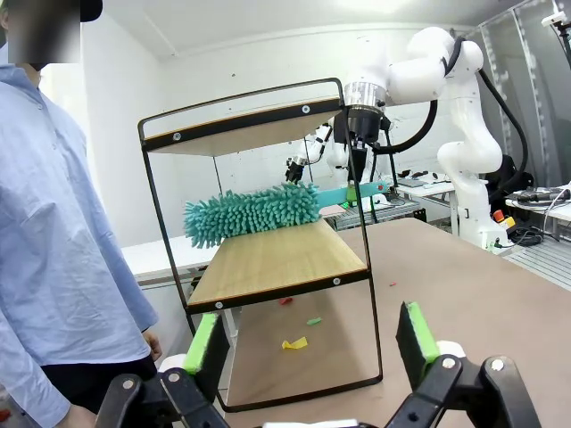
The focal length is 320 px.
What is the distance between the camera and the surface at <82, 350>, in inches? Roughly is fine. ~16in
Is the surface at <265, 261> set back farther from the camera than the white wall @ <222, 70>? nope
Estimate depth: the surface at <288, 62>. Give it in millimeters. ~3495mm
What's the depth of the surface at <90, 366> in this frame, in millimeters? ~429mm
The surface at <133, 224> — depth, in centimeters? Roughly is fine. ~215cm
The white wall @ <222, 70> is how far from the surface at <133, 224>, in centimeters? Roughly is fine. ~222cm
